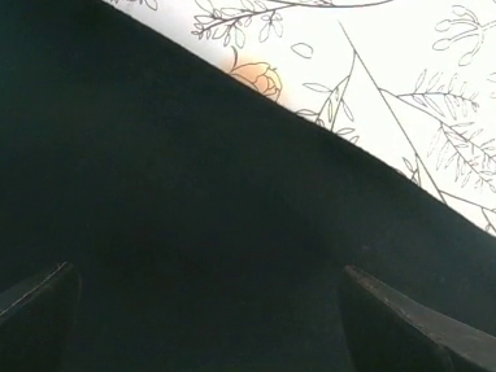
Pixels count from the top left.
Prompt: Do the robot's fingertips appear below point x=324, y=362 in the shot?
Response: No.

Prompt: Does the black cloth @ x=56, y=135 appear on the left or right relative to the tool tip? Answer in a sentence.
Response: Horizontally, the black cloth @ x=56, y=135 is offset from the gripper to the left.

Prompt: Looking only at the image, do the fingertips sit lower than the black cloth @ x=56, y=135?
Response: Yes.

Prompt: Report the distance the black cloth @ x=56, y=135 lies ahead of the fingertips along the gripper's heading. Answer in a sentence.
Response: The approach depth from the fingertips to the black cloth @ x=56, y=135 is about 3.7 centimetres.

